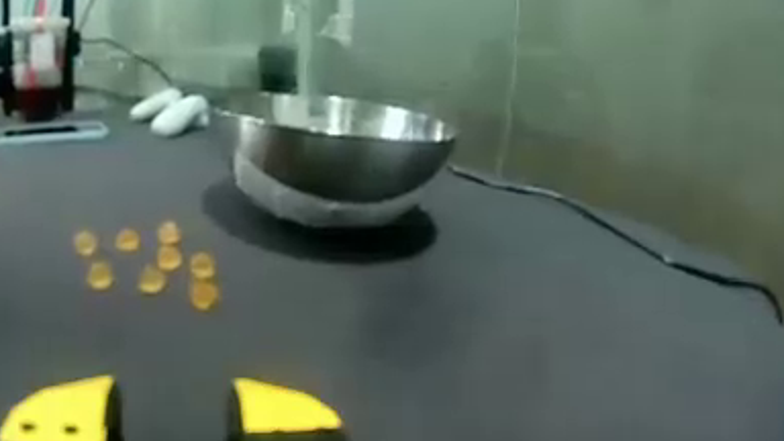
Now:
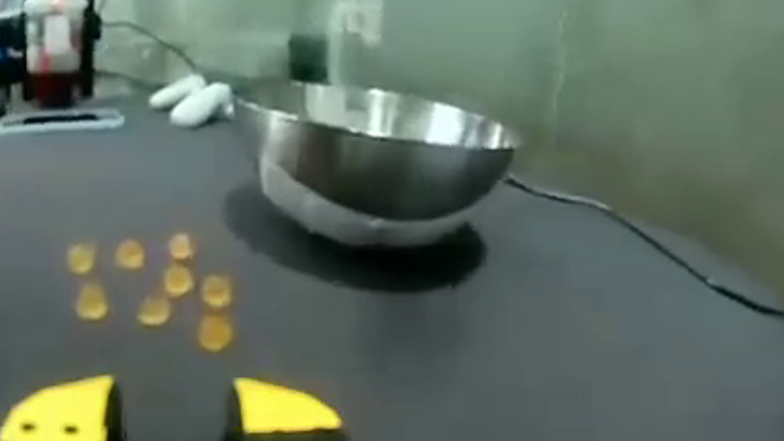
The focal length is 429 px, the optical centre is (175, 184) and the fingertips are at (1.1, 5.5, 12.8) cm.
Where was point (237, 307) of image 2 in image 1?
[220, 277]
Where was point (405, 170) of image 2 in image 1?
[359, 161]
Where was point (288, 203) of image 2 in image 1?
[259, 193]
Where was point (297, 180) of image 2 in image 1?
[265, 173]
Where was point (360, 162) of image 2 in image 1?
[320, 156]
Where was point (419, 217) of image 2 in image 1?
[370, 200]
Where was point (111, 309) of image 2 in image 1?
[115, 280]
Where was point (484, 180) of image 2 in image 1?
[428, 167]
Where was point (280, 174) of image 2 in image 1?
[251, 169]
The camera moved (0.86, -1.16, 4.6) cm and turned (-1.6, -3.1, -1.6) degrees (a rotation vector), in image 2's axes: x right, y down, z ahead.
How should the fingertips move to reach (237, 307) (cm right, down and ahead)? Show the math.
Same point in image 1: (220, 277)
Lens distortion: small
Without the rotation = (220, 277) rotated by (1.6, 3.1, 1.6) degrees = (241, 267)
Parallax in y = 267 − 307 = -40 px
Pixels from centre = 267 − 184 = 83 px
Depth = (focal length × move down − pixels from centre × move ahead) ÷ parallax = (429 × (-1.16) − 83 × 4.6) ÷ (-40) = (-497.64 − 381.8) ÷ (-40) = -879.44 ÷ (-40) = 22.0 cm
Right of the camera ≈ 3.3 cm
Down from the camera ≈ 6.6 cm
From the fingertips = (right, down, depth) − fingertips = (3.3, 6.6, 22.0) − (1.1, 5.5, 12.8) = (2.2, 1.1, 9.2) cm
Is that point where the fingertips would close? no
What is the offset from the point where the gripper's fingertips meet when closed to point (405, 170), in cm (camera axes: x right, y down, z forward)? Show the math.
Same point in image 1: (359, 161)
Lens distortion: too large to triangulate
Depth by eye ≈ 18.5 cm
Right of the camera ≈ 11.0 cm
Down from the camera ≈ -0.7 cm
From the fingertips = (right, down, depth) − fingertips = (11.0, -0.7, 18.5) − (1.1, 5.5, 12.8) = (9.9, -6.2, 5.7) cm
Is that point where the fingertips would close? no
